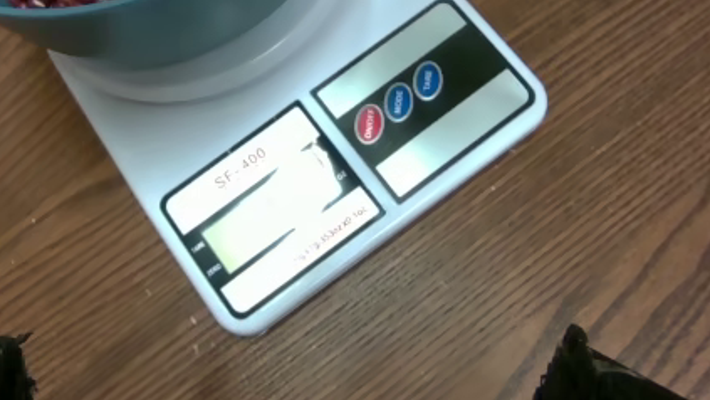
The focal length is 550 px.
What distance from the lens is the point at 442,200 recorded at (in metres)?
0.215

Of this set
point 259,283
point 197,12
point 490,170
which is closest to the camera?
point 197,12

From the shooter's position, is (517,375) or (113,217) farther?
(113,217)

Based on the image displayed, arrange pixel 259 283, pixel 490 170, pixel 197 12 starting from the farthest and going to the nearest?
1. pixel 490 170
2. pixel 259 283
3. pixel 197 12

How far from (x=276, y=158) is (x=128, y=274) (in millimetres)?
79

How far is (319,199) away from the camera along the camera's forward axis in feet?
0.672

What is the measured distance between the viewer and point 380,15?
0.718 feet

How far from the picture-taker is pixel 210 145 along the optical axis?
0.208 metres

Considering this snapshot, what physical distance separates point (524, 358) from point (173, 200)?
0.141 metres

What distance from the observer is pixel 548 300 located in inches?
8.19

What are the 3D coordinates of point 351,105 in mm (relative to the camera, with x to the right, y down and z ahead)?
(-2, -37, 211)

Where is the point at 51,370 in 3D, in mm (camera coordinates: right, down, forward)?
(-122, 69, 208)

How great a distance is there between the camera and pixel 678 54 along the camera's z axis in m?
0.231

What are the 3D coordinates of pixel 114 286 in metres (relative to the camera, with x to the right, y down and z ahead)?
(-0.099, 0.036, 0.217)

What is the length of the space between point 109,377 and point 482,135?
172mm

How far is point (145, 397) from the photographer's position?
8.05 inches

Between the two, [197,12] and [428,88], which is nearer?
[197,12]

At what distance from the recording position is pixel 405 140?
0.210 metres

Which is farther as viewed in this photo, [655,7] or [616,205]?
[655,7]

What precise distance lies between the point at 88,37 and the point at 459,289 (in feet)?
0.505

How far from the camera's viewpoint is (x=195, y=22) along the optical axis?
158 millimetres

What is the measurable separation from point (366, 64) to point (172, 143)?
8.3 cm

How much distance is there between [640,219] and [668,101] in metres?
0.050
